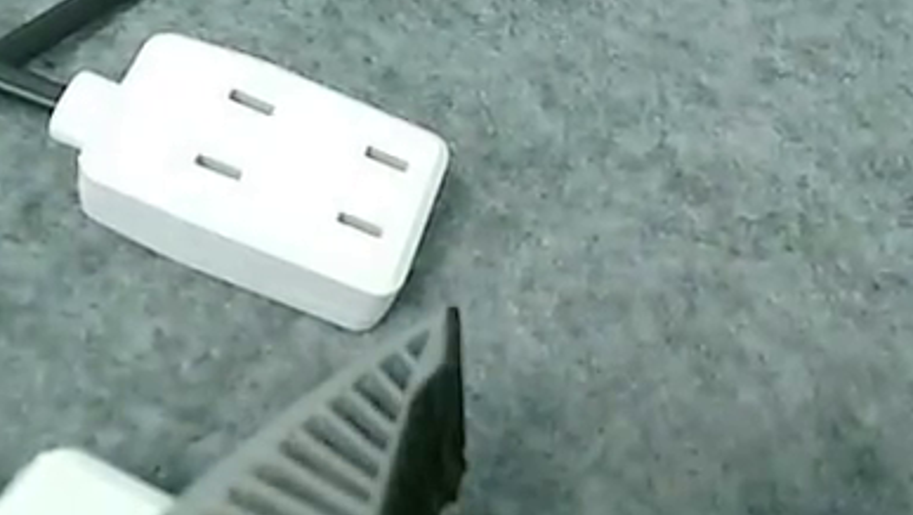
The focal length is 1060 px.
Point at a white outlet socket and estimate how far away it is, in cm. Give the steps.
Position in the image: (260, 168)
Endpoints: (62, 97), (421, 241)
Size in pixels = sqrt((421 - 62)^2 + (241 - 97)^2) = 387 px
Physical size ≈ 5.6 cm
Depth = focal length * physical size / size in pixels = 1060 * 5.6 / 387 = 15.3 cm
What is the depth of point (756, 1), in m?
0.239
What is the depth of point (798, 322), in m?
0.200
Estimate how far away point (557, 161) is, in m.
0.199
